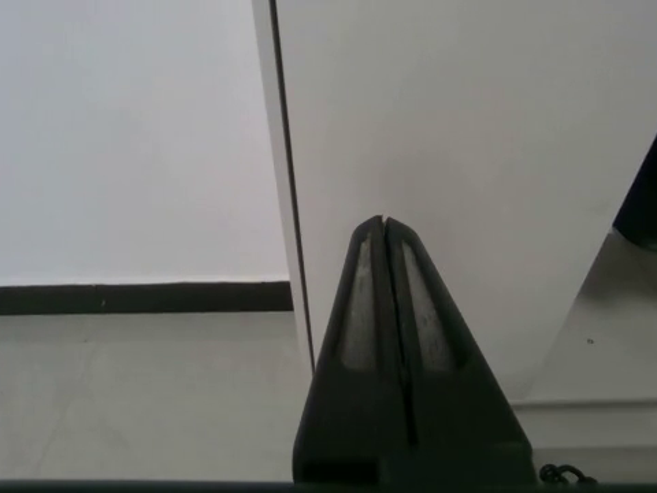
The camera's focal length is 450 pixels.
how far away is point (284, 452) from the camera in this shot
It's 59 centimetres away.

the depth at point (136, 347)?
Point (136, 347) sits about 71 centimetres away.

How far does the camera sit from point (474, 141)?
It's roughly 27 centimetres from the lens.

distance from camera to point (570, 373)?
Estimated at 51 centimetres.

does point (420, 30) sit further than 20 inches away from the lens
no

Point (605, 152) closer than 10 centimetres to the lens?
no

